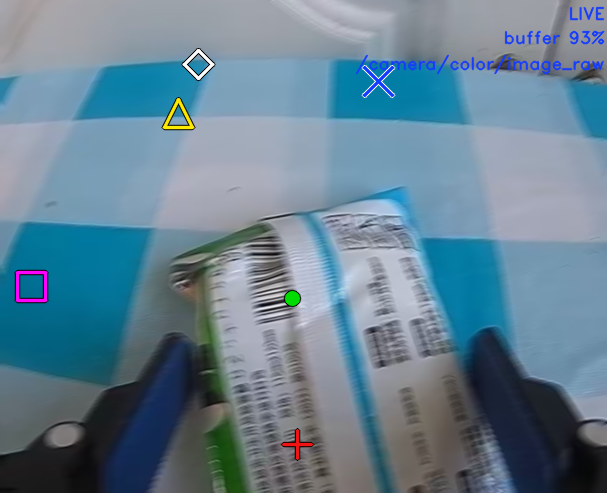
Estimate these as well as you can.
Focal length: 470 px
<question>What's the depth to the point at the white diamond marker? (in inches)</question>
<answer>8.0 inches</answer>
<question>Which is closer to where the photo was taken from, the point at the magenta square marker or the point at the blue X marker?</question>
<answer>The point at the magenta square marker</answer>
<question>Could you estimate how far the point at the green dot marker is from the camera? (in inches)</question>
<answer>4.5 inches</answer>
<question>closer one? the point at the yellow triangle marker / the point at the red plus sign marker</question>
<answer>The point at the red plus sign marker</answer>
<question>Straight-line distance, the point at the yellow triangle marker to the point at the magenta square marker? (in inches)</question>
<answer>3.6 inches</answer>
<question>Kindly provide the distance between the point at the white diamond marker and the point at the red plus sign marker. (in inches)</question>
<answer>6.8 inches</answer>
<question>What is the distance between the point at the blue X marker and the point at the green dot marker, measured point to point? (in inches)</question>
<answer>4.7 inches</answer>
